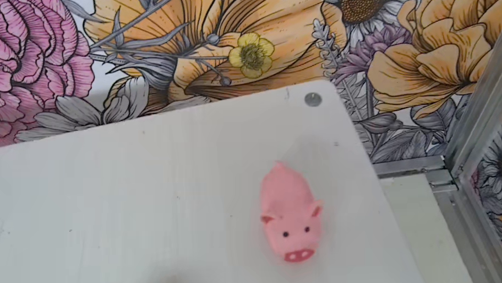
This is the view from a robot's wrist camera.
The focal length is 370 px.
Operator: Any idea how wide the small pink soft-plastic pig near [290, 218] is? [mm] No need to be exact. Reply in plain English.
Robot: The small pink soft-plastic pig near [290, 218]: about 31 millimetres.
